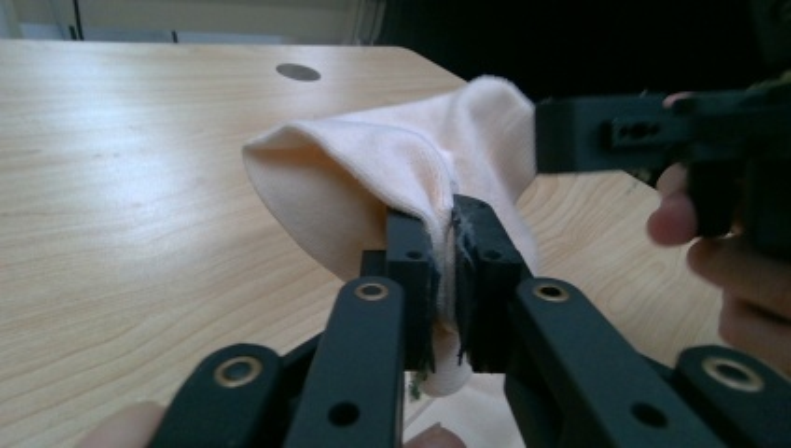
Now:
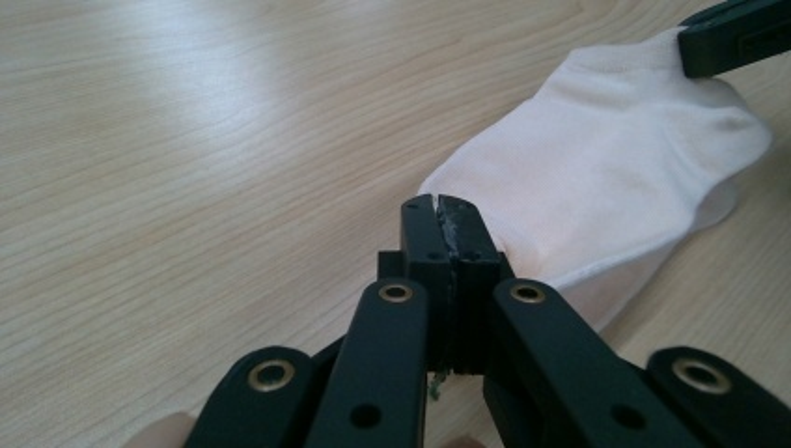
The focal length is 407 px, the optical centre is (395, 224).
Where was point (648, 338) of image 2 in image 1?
out of view
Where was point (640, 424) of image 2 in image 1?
on the gripper
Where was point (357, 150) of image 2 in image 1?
hidden
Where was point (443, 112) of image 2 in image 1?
hidden
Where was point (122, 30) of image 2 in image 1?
[10, 204]
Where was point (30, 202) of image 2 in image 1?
out of view
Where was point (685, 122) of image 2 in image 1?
hidden
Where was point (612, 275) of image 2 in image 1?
out of view
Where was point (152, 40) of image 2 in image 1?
[47, 218]
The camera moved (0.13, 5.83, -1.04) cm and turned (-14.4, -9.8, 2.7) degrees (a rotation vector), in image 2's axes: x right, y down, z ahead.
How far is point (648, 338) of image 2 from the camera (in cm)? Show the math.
Same point in image 1: out of view, so can't triangulate
Depth ≈ 15.4 cm
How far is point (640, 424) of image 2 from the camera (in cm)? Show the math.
Same point in image 1: it moves with the camera, so can't triangulate
Depth ≈ 4.8 cm
